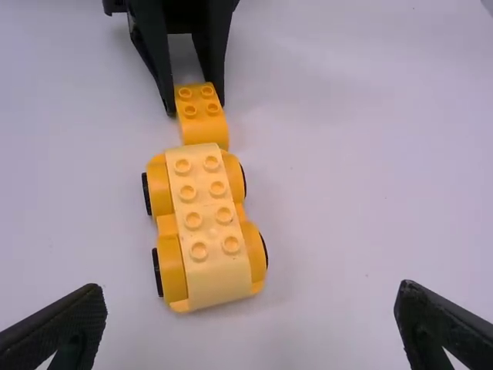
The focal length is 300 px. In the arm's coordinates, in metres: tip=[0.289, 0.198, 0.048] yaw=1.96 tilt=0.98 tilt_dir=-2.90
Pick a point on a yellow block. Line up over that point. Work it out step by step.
Yellow block: pixel (214, 253)
Where the gripper would land: (217, 325)
Error right in the image ≈ -0.008 m
Error up in the image ≈ 0.029 m
Image right, in the arm's axes = (cos(yaw), sin(yaw)) = (cos(1.96), sin(1.96)) = (-0.379, 0.925)
Image up, in the arm's axes = (-sin(yaw), cos(yaw)) = (-0.925, -0.379)
Move = error right * image right + error up * image up = -0.008 * (-0.379, 0.925) + 0.029 * (-0.925, -0.379) = (-0.024, -0.018) m
New position = tip + move = (0.289, 0.198) + (-0.024, -0.018) = (0.265, 0.180) m
Distance to move = sqrt((-0.024)^2 + (-0.018)^2) = 0.030 m
Lined up before the move (within 0.02 m)? 0.030 >= 0.02, so no
